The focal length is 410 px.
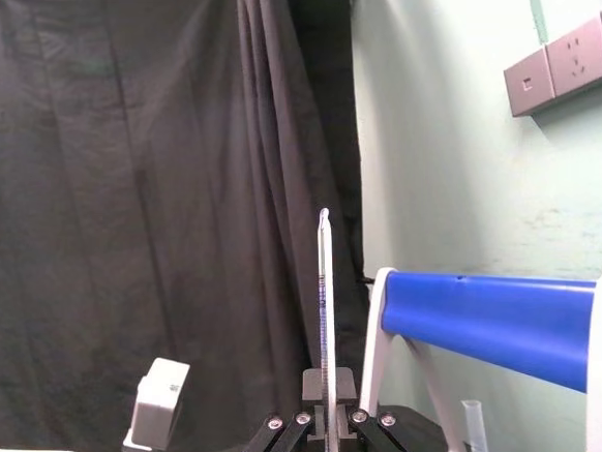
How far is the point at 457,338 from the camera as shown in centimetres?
36.6

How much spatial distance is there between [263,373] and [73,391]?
52.0 centimetres

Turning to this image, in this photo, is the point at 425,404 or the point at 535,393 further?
the point at 425,404

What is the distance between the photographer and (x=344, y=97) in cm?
119.5

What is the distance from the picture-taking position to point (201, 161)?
3.807 ft

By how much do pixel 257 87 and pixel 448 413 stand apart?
2.699 ft

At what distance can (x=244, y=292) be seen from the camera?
113.1 cm

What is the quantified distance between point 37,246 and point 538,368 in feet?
3.985

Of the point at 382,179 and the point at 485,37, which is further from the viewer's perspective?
the point at 382,179

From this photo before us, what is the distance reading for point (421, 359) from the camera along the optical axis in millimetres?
511

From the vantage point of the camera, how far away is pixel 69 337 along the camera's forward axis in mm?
1105

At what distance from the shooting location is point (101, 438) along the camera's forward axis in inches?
43.23

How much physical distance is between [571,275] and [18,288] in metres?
1.302

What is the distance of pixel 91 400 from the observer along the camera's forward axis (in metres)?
1.101

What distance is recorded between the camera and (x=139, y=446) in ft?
0.831

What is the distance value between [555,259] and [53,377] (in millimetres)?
1240

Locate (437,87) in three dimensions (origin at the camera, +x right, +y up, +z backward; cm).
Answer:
(31.6, 32.2, -94.6)

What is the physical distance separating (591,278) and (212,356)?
91.1cm

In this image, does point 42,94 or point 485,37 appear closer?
point 485,37

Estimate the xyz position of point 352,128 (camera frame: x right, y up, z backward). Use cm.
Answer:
(14.9, 28.4, -119.4)

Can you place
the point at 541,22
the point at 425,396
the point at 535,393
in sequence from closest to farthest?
the point at 541,22, the point at 535,393, the point at 425,396

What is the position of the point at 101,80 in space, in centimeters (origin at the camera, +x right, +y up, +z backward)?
(-55.8, 40.9, -114.3)

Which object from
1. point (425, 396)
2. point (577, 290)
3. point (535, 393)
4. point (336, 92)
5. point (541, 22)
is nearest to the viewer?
point (577, 290)
